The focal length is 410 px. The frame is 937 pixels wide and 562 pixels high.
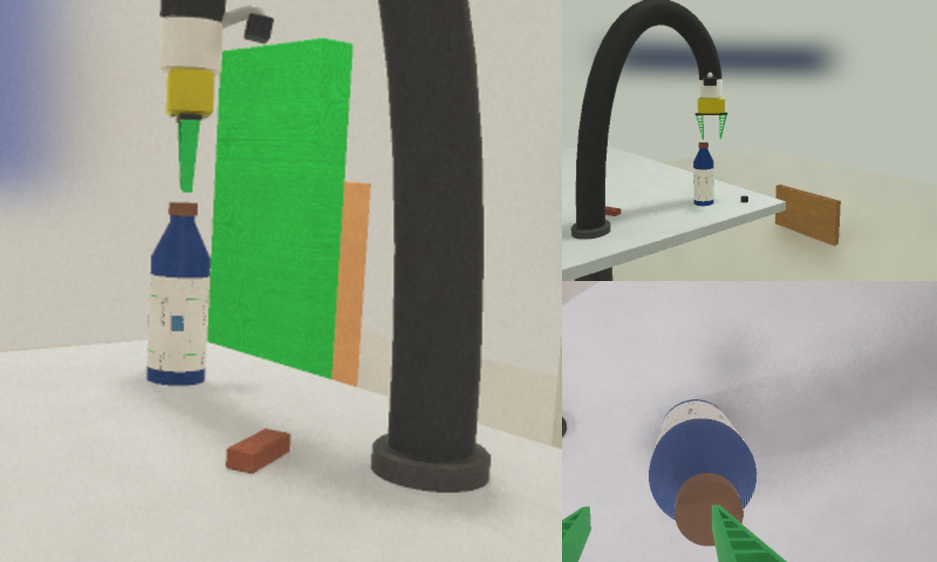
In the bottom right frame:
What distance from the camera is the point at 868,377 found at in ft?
1.240

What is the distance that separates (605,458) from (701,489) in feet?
0.673

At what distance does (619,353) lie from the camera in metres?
0.339

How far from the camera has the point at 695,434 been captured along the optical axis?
0.721ft

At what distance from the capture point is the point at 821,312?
0.362m

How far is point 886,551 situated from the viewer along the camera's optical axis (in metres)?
0.408

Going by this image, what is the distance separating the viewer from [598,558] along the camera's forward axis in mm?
364

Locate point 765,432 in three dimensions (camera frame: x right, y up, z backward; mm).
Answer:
(13, -10, -371)

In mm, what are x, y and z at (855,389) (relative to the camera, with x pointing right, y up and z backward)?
(90, 28, -378)

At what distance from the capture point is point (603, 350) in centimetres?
33.6

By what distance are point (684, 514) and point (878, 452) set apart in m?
0.256

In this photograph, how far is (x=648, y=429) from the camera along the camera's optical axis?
1.158ft

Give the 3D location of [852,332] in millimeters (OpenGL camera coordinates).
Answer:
(85, 76, -369)

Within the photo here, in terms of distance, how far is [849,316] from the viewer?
0.367 m
